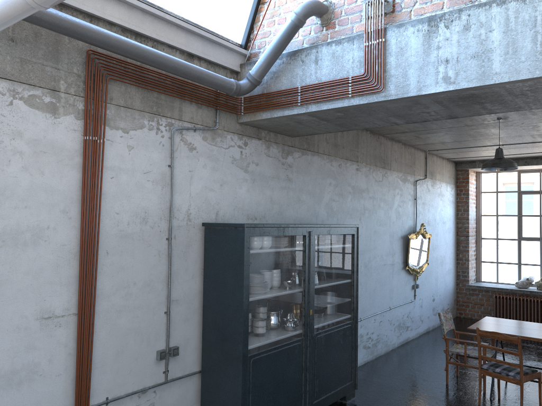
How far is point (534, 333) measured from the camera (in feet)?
20.3

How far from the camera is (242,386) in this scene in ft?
14.5

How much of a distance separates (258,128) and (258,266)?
177cm

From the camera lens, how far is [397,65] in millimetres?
4152

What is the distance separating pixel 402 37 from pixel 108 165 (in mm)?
2785

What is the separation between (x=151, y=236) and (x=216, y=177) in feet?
3.42

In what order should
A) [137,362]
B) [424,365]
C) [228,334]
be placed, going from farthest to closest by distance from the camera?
[424,365]
[228,334]
[137,362]

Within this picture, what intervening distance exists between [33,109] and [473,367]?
6340 mm

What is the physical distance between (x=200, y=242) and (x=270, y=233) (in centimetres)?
72

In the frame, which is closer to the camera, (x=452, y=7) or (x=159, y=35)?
(x=452, y=7)

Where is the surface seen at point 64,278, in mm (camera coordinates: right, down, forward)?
(-1613, 593, 3664)

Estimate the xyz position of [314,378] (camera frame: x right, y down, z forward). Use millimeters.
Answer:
(500, 2035, 5443)

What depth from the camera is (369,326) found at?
25.9ft

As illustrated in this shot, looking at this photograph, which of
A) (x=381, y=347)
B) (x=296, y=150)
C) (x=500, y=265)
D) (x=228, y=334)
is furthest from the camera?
(x=500, y=265)

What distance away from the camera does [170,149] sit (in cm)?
452

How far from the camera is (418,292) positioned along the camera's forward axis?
9.70m

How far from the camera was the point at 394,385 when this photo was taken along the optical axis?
6.72 metres

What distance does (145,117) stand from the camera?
169 inches

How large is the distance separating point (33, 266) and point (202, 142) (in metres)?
2.06

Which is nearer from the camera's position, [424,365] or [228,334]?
[228,334]

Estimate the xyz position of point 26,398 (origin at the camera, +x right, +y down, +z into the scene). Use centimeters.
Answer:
(-179, 143, 342)

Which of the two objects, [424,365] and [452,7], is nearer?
[452,7]

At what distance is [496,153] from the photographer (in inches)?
271
